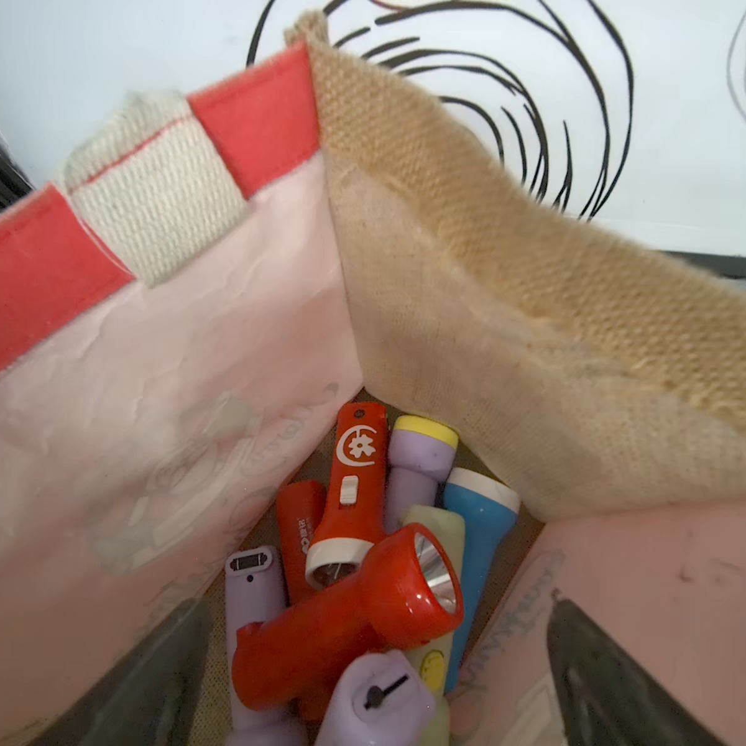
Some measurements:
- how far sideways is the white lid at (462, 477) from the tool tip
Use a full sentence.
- Lining my fingers up with the white lid at (462, 477) takes a sideways move of 0.05 m right.
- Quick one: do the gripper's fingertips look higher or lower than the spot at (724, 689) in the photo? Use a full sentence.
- In the photo, the gripper's fingertips appear higher than the spot at (724, 689).
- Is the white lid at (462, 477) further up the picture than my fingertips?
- Yes.
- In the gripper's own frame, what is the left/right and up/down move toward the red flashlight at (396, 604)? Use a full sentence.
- The alignment correction needed for the red flashlight at (396, 604) in the gripper frame is 0.01 m right and 0.07 m down.
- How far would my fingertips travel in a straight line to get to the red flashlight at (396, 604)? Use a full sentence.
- From the fingertips, the distance to the red flashlight at (396, 604) comes to 0.09 m.
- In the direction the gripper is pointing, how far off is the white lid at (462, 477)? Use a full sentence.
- The remaining forward travel before the fingers are even with the white lid at (462, 477) is 0.14 m.
